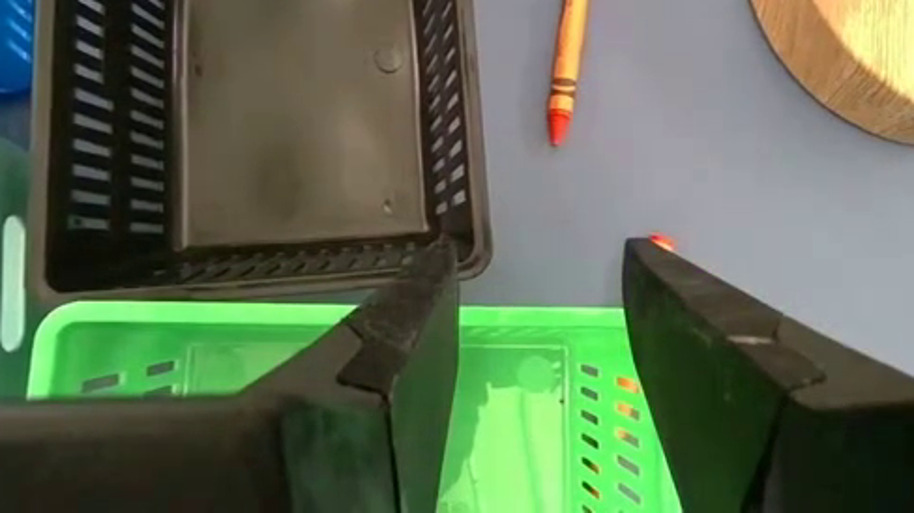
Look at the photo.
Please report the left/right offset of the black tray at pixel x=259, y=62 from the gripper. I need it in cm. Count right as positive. -8.8
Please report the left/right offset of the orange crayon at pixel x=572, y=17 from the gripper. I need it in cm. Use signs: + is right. +2.2
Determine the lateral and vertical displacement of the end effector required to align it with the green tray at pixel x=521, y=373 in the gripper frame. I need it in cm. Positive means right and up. +0.3, -7.7
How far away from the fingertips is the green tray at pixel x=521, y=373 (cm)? 10.3
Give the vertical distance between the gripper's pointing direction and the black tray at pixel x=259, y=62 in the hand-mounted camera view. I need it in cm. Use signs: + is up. +1.8
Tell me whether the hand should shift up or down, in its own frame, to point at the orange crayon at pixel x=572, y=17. up
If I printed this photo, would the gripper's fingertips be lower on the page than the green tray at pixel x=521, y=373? no
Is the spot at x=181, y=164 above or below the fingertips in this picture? above
